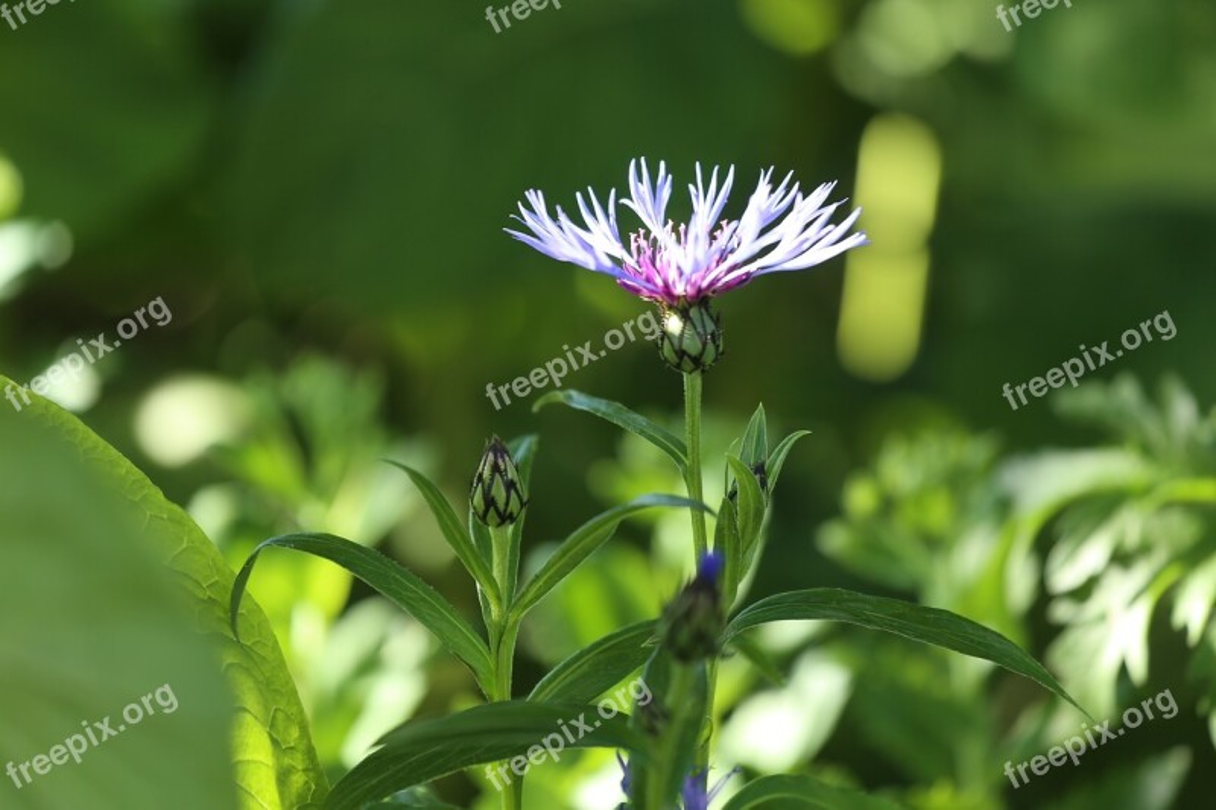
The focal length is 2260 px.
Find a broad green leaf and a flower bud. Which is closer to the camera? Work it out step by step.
Broad green leaf: at (899, 625), depth ~ 37.2 cm
Flower bud: at (696, 614), depth ~ 32.3 cm
Comparison: 32.3 < 37.2
Answer: flower bud
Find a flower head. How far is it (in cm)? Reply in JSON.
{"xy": [692, 242], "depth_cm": 38.8}
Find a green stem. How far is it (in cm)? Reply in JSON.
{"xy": [699, 532], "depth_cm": 37.7}
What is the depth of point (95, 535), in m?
0.31
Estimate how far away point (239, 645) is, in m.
0.40
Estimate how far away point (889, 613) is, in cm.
37.4
